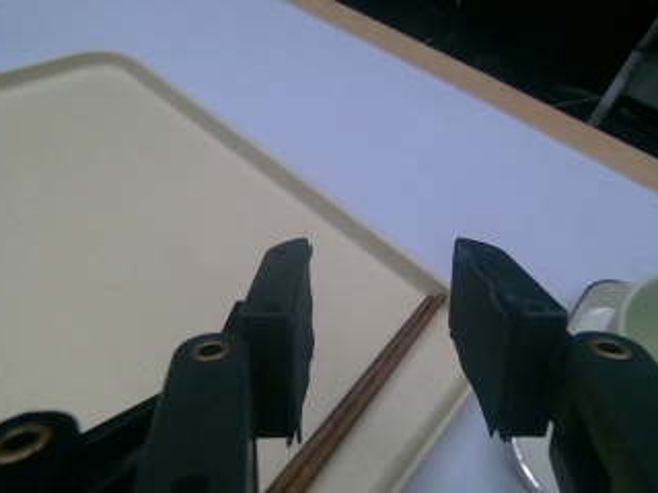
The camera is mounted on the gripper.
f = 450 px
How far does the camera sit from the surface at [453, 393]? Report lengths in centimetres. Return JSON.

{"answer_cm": 21.5}

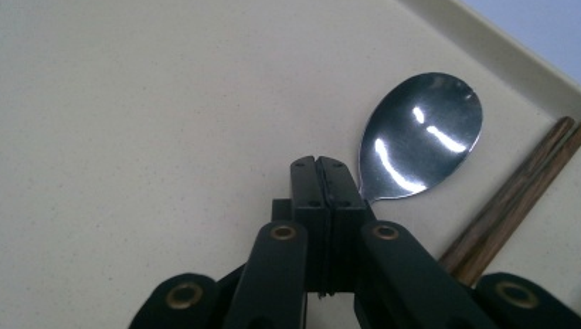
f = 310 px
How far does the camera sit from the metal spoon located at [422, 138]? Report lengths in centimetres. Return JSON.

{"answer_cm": 11.3}

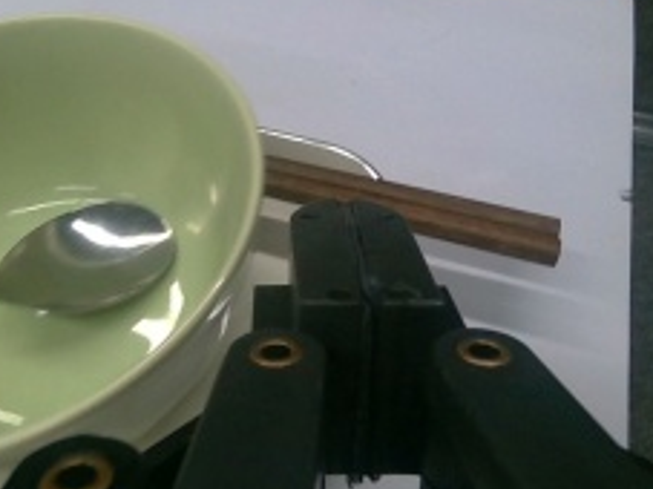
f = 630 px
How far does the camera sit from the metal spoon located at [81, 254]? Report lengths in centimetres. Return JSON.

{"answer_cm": 16.7}

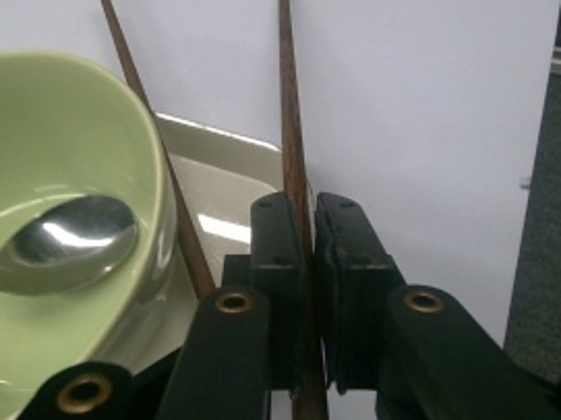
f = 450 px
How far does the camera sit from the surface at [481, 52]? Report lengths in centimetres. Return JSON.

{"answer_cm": 21.4}

